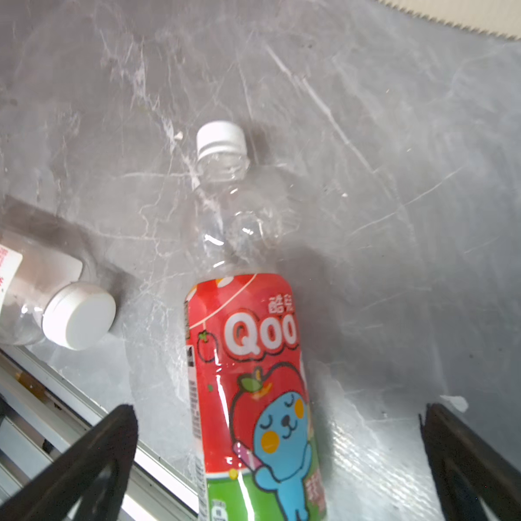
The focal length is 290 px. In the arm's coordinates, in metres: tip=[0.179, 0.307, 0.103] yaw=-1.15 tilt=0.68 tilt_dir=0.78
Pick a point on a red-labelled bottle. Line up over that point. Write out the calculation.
Red-labelled bottle: at (251, 361)
Spot straight below the gripper: (303, 381)
Error right in the image ≈ -0.021 m
Error up in the image ≈ 0.010 m
Image right, in the arm's axes = (cos(yaw), sin(yaw)) = (cos(-1.15), sin(-1.15)) = (0.408, -0.913)
Image up, in the arm's axes = (-sin(yaw), cos(yaw)) = (0.913, 0.408)
Move = error right × image right + error up × image up = -0.021 × (0.408, -0.913) + 0.010 × (0.913, 0.408) = (0.001, 0.023) m
Target = tip + move = (0.179, 0.307) + (0.001, 0.023) = (0.180, 0.330) m
Distance to move = √(0.001² + 0.023²) = 0.023 m
Lined up to begin with (within 0.02 m)? 0.023 ≥ 0.02, so no
